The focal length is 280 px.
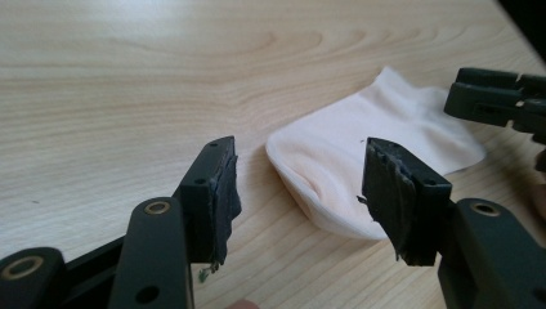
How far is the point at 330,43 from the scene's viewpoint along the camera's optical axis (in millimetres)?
209

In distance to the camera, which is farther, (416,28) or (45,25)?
(416,28)

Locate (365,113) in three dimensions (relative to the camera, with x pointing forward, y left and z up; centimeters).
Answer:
(19.2, -6.3, 2.8)

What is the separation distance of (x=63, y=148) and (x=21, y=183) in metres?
0.018

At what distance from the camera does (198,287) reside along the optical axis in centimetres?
11.2

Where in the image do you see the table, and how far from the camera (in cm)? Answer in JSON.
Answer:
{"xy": [129, 97], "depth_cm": 13.0}

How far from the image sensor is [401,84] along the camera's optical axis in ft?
0.730

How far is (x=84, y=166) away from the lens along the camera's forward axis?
11.2 cm

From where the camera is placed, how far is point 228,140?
0.322 feet

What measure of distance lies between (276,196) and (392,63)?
0.165 metres

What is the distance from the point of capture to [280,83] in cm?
17.2

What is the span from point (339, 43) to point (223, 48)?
9.6 cm

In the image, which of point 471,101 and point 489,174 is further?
point 489,174

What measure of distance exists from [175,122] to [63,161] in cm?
4.7

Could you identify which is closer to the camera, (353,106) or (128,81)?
(128,81)

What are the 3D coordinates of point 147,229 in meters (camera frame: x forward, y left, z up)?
(0.061, 0.027, -0.016)

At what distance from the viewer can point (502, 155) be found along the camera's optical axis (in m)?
0.250

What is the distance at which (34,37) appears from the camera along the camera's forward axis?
0.403 ft
